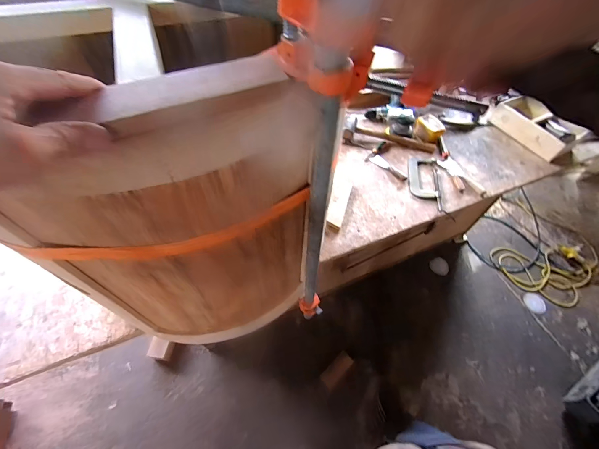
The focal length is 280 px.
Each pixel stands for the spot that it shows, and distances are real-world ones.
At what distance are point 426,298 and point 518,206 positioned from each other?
1019 mm

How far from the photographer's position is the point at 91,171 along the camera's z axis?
223 millimetres

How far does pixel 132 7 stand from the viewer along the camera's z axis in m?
0.369

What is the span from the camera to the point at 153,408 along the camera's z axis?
1257 mm

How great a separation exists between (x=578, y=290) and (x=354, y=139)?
66.78 inches

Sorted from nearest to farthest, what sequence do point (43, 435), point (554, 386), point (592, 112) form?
point (592, 112)
point (43, 435)
point (554, 386)

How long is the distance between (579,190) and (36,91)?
2756mm

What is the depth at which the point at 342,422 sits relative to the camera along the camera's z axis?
1176mm

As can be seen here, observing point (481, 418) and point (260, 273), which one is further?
point (481, 418)

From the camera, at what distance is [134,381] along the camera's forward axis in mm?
1297

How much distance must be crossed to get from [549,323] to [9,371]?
225.6cm

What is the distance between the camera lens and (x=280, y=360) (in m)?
1.297

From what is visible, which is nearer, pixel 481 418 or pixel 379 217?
pixel 379 217

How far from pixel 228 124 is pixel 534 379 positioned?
1.902 meters

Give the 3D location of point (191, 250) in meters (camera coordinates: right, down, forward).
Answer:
(-0.138, 0.034, 0.356)

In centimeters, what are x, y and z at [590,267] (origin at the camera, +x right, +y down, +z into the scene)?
(185.2, 27.4, 175.1)

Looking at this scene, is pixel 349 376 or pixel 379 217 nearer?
pixel 379 217

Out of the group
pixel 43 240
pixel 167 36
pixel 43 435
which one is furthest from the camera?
pixel 43 435

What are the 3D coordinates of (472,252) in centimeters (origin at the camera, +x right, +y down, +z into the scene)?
(108.8, 17.6, 174.2)

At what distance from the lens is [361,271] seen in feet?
4.693

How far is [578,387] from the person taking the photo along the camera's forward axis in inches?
51.06

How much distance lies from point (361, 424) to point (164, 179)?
136.0 centimetres

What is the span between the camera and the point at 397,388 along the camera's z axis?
4.261ft
